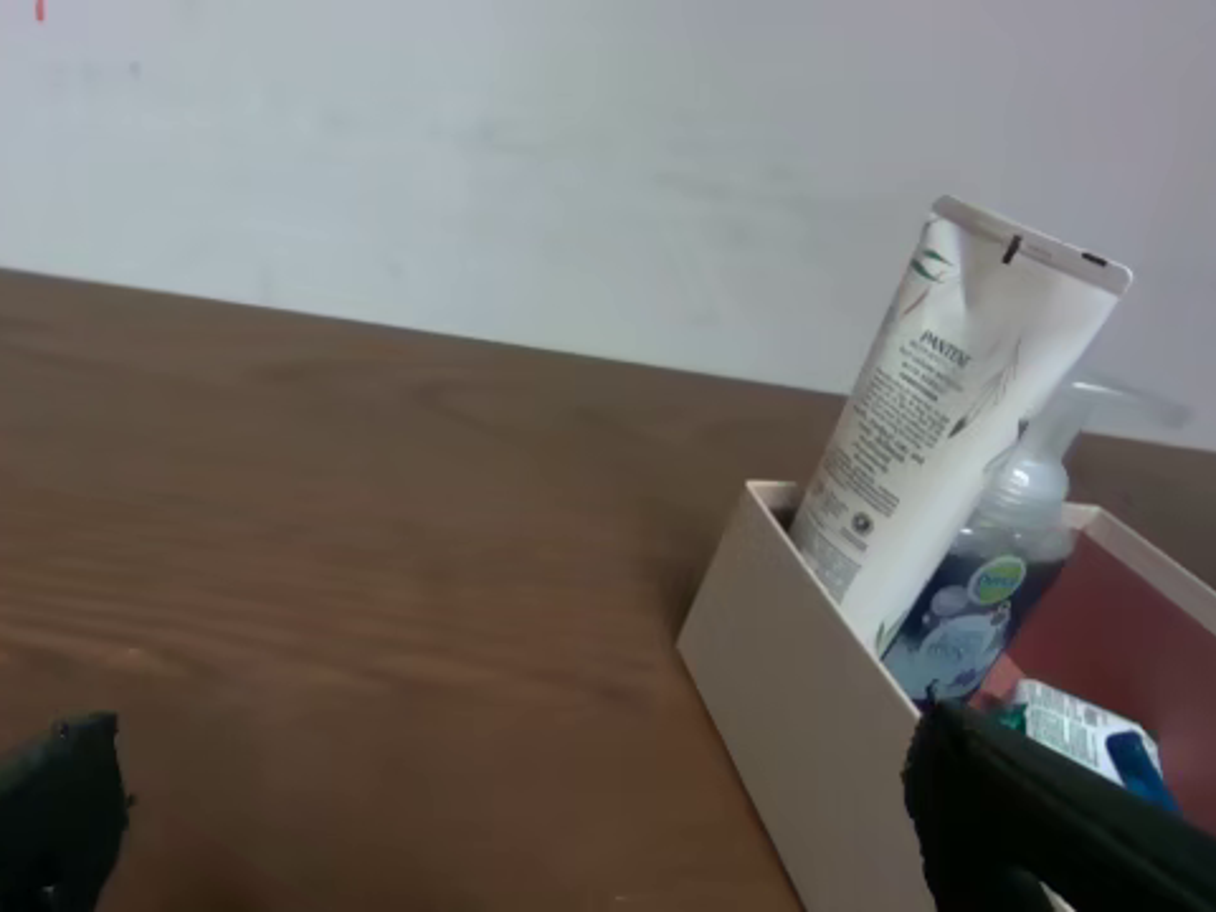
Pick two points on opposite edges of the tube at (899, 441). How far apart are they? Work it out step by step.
Physical span ≈ 12.8 cm
Edge pixels: (813, 572), (1038, 235)
Apparent span = √((1038 - 813)² + (572 - 235)²) = 405 px
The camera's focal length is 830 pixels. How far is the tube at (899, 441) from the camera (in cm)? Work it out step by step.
Distance from the camera = focal length × physical span / apparent span = 830 × 12.8 / 405 = 26.2 cm
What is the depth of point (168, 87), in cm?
50.2
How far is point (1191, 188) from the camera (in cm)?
61.4
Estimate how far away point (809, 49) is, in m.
0.530
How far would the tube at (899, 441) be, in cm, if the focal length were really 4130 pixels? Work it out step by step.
Distance from the camera = focal length × physical span / apparent span = 4130 × 12.8 / 405 = 130.5 cm
